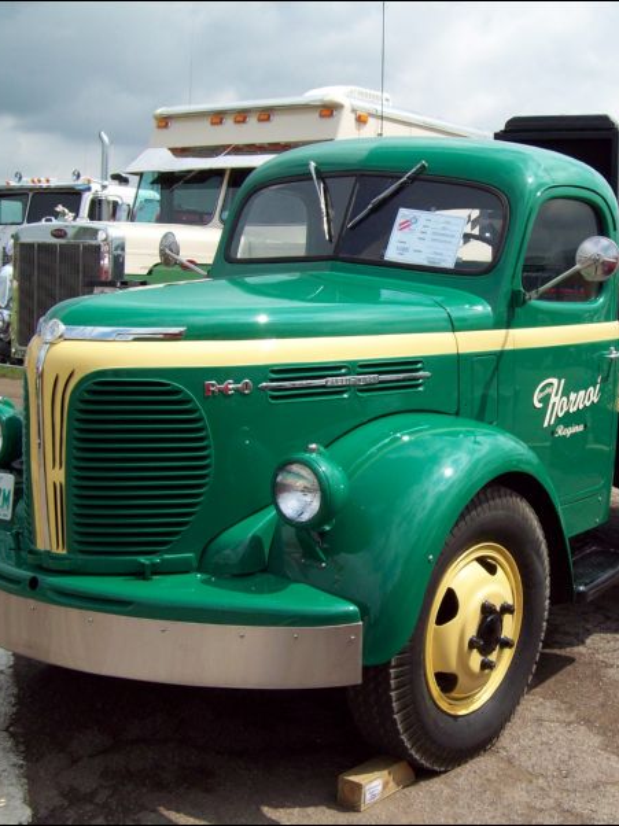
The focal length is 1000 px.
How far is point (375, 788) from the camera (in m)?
3.178
